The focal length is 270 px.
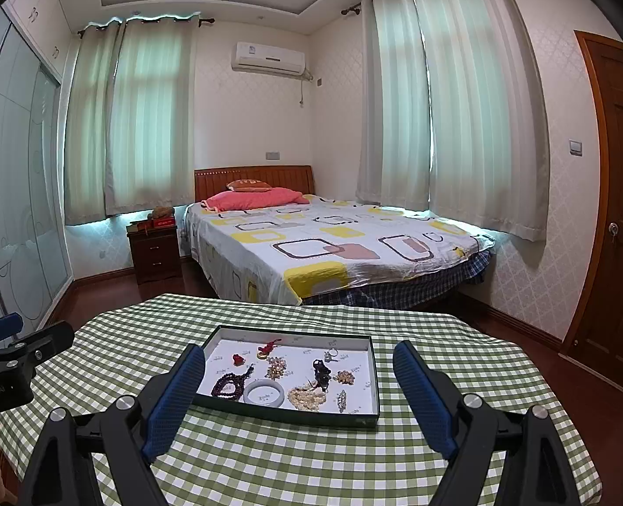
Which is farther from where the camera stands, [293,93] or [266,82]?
[293,93]

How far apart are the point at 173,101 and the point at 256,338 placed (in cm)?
256.1

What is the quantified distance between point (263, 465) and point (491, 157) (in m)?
1.803

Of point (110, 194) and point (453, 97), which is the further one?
point (110, 194)

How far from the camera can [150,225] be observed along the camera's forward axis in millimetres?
2053

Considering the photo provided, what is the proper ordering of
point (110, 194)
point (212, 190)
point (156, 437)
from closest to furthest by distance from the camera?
point (156, 437), point (110, 194), point (212, 190)

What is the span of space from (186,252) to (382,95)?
2.330 m

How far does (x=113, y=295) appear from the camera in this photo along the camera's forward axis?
5.941 ft

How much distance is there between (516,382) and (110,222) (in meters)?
2.943

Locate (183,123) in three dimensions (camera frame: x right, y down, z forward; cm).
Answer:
(-119.4, -127.2, 214.1)

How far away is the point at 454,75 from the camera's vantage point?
1.360 m

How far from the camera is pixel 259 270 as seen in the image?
88.1 cm

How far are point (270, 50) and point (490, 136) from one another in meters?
2.429

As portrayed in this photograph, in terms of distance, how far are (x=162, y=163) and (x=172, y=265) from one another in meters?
0.999

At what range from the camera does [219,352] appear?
507 mm

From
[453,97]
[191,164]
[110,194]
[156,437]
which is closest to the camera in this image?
[156,437]

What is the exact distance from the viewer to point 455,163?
155.6 centimetres

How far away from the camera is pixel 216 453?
278 mm

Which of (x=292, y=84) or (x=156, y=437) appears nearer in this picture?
(x=156, y=437)

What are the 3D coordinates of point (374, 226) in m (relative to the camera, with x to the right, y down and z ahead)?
(0.360, -0.154, 1.506)

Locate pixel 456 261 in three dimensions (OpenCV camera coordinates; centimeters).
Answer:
(74.6, 3.2, 123.8)

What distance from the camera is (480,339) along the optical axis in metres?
0.564

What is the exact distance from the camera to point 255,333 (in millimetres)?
545
